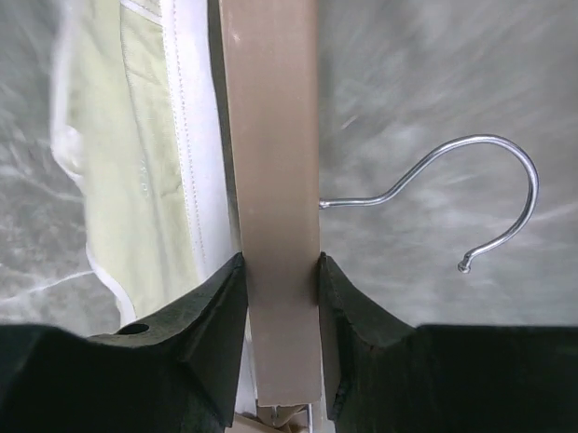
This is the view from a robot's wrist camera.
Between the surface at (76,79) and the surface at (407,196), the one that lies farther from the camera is the surface at (407,196).
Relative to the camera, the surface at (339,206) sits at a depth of 24 cm.
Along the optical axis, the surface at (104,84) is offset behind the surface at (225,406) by 10 cm.
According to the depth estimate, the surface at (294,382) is 16 cm from the camera.
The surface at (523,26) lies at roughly 22 cm from the camera.
